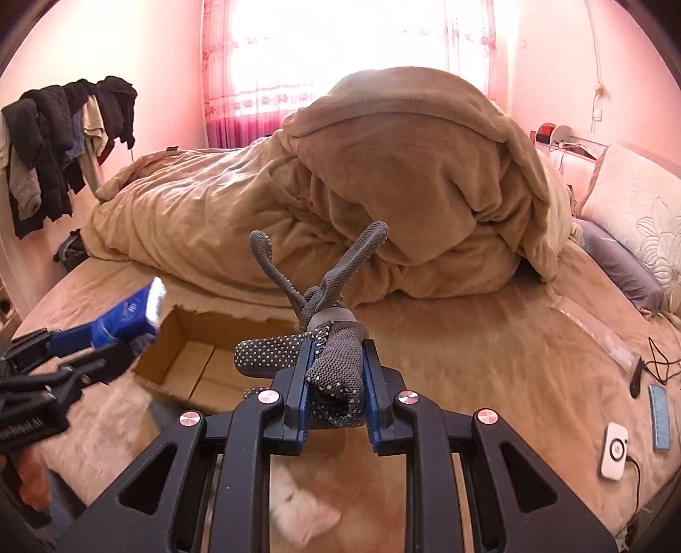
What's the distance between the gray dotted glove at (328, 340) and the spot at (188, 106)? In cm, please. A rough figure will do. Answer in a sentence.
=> The direct distance between the gray dotted glove at (328, 340) and the spot at (188, 106) works out to 309 cm.
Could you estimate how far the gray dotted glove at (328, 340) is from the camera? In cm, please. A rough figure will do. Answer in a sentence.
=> Along the camera's viewing axis, the gray dotted glove at (328, 340) is 12 cm out.
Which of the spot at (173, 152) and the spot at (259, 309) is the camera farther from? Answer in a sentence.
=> Measured from the camera, the farther of the spot at (173, 152) and the spot at (259, 309) is the spot at (173, 152).
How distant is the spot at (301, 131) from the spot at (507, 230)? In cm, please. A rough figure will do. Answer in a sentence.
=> The real-world distance between the spot at (507, 230) and the spot at (301, 131) is approximately 36 cm.
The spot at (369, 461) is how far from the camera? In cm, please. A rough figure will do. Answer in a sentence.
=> The spot at (369, 461) appears at a camera distance of 23 cm.
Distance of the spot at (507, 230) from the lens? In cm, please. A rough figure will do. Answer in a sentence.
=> The camera depth at the spot at (507, 230) is 37 cm.
